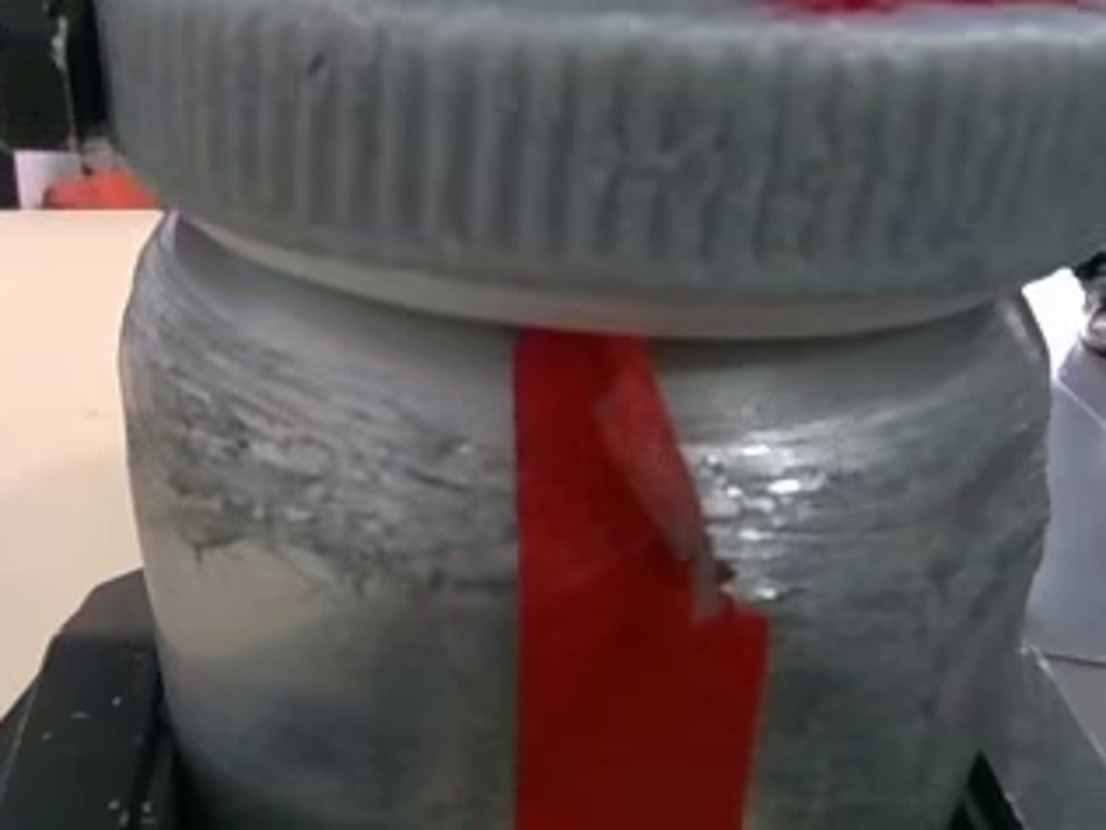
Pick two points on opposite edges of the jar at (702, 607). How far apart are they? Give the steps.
Actual span ≈ 4.0 cm
Endpoints: (155, 607), (1023, 607)
Span in the image = 1023 − 155 = 868 px
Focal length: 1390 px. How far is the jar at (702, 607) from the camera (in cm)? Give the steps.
Depth = focal length × actual span / span in the image = 1390 × 4.0 / 868 = 6.4 cm
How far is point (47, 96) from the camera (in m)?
0.063
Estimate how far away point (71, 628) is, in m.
0.077
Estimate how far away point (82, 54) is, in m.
0.063
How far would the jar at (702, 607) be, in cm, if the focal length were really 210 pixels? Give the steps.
Depth = focal length × actual span / span in the image = 210 × 4.0 / 868 = 1.0 cm
